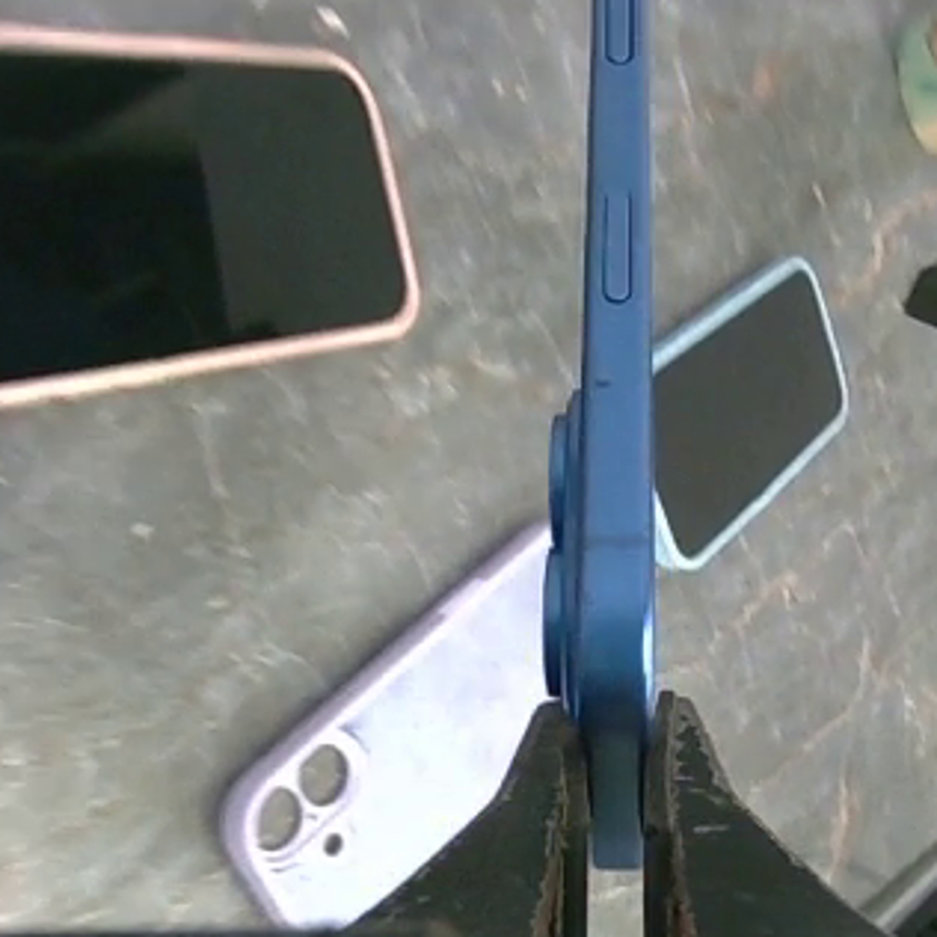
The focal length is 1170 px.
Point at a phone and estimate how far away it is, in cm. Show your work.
Position in the image: (10, 214)
Edges: (37, 31), (98, 391)
Span in pixels = √((98 − 37)² + (391 − 31)²) = 365 px
Physical span ≈ 7.9 cm
Depth = focal length × physical span ÷ span in pixels = 1170 × 7.9 ÷ 365 = 25.3 cm
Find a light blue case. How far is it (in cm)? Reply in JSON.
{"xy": [787, 268], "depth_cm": 48.7}
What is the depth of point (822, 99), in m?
0.537
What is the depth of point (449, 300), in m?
0.353
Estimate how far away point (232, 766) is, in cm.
29.0
